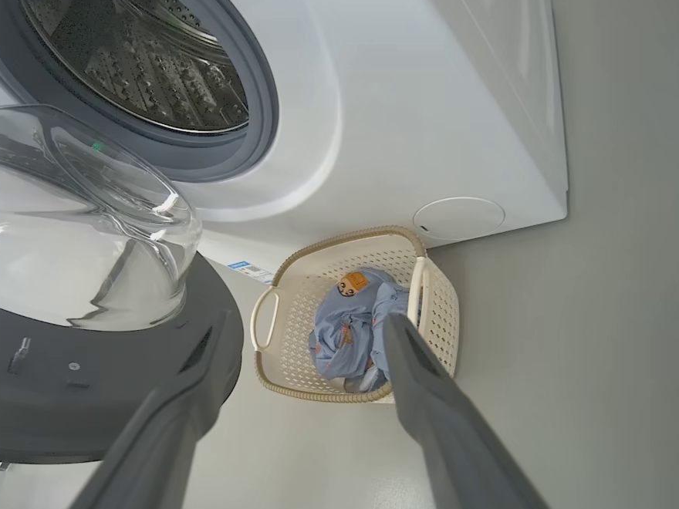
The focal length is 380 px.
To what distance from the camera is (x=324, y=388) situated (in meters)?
0.586

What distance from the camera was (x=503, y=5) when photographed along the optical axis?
16.12 inches

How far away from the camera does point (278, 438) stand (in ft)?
2.125

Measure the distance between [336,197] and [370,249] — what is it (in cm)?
10.4

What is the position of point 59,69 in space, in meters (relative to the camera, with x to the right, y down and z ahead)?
(-0.339, -0.226, 0.426)

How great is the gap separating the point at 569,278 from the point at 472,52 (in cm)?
28.6

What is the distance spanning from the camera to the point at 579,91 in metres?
0.555

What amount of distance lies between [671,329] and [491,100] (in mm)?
277

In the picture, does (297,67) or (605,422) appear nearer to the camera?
(297,67)

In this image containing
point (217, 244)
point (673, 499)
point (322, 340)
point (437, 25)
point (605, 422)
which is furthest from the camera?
point (217, 244)

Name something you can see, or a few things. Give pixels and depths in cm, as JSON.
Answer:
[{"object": "basket", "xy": [346, 241], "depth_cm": 55.5}, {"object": "clothes", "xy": [350, 331], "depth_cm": 53.4}]

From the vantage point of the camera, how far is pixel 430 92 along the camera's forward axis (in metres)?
0.321

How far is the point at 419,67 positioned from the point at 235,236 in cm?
42.8

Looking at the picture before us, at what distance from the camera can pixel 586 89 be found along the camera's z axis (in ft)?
1.799

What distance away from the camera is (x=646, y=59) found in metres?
0.511

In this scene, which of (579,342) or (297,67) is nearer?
(297,67)

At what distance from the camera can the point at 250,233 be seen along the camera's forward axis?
2.027 feet

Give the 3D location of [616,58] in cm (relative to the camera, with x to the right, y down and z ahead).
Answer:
(36.3, -25.8, 53.8)
